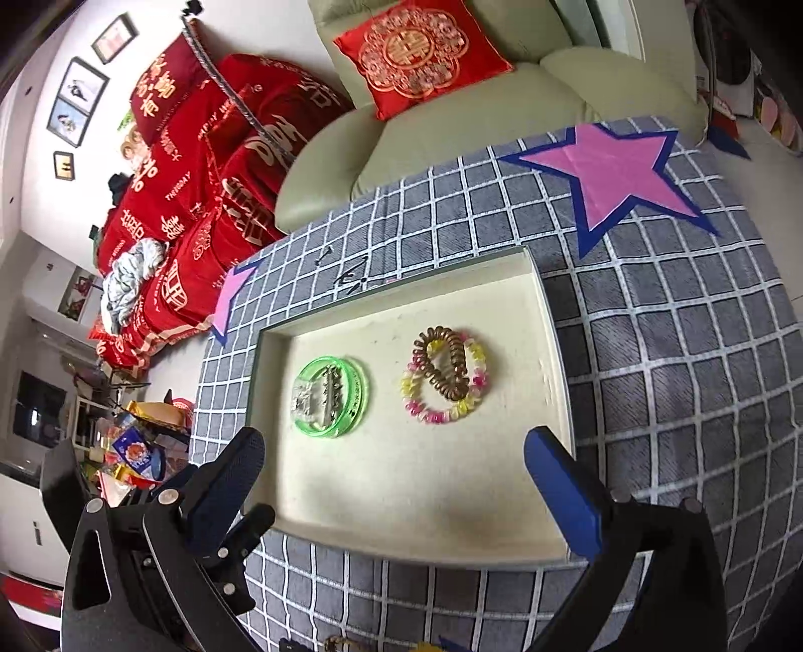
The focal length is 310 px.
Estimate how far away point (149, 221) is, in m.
1.408
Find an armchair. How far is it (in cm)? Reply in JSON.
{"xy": [501, 115], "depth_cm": 45.0}
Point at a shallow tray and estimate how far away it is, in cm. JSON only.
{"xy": [553, 352], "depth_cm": 18.0}
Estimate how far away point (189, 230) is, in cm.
126.9
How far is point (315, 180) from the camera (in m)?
0.619
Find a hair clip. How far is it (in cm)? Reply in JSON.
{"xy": [320, 397], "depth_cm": 28.6}
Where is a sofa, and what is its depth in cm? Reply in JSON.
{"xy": [199, 200], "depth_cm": 128.6}
